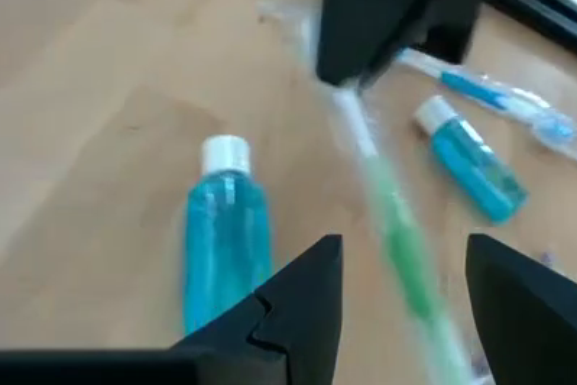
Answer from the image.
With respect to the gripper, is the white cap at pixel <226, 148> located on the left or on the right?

left

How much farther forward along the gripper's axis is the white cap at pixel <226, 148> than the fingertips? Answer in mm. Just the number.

113

